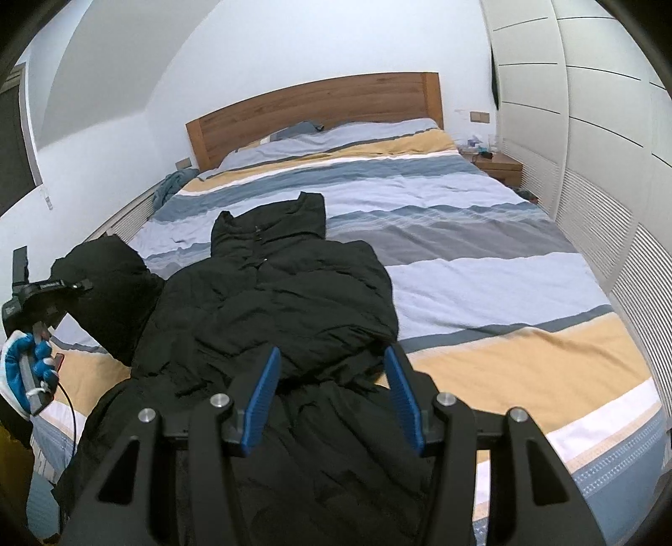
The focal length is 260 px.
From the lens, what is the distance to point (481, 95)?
1.24 m

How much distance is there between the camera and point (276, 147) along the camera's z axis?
55.92 inches

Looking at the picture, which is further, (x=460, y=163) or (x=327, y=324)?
(x=460, y=163)

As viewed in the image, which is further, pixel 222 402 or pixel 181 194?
pixel 181 194

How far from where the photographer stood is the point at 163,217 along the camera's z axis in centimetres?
106.0

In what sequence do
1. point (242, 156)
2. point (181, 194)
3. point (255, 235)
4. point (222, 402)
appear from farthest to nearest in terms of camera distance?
point (242, 156)
point (181, 194)
point (255, 235)
point (222, 402)

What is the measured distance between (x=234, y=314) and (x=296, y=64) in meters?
1.76

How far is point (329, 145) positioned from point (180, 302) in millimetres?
1234

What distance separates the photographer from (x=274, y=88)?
4.496ft

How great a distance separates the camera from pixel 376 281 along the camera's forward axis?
36.9 cm

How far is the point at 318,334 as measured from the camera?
0.29 metres

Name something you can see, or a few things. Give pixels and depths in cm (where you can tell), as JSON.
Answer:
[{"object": "white panelled wardrobe", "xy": [588, 105]}, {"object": "small wooden bedside table", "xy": [500, 166], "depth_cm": 123.4}, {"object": "brown wooden headboard", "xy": [319, 101], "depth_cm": 140.4}, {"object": "long black quilted puffer coat", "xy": [272, 303], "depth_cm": 33.5}]

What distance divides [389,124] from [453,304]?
1352mm

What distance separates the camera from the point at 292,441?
22.5cm

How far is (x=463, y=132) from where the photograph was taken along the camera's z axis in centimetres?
146.1

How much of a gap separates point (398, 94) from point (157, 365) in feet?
6.01

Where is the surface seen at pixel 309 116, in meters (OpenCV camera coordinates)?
(-0.154, -1.119, 1.475)

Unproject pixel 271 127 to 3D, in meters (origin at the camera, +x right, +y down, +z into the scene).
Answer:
(-0.428, -1.080, 1.539)
